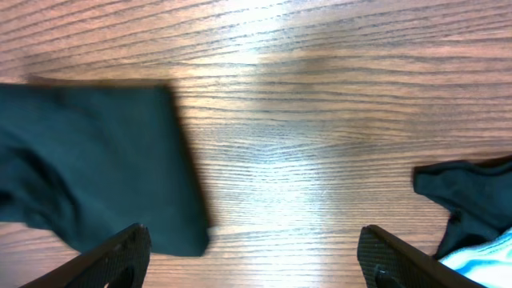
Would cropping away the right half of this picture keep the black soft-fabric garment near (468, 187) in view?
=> no
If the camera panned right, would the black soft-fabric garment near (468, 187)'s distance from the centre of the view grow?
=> no
